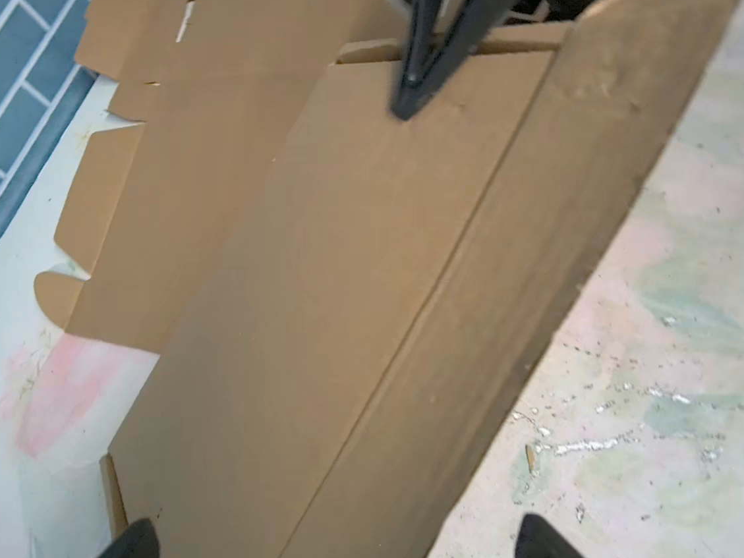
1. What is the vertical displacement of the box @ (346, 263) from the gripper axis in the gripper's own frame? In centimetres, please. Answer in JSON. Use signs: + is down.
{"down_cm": -0.5}
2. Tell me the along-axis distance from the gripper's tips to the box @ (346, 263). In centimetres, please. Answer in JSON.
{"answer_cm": 11.7}
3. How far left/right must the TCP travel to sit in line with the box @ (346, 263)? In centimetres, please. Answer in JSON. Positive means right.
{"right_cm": 0.9}
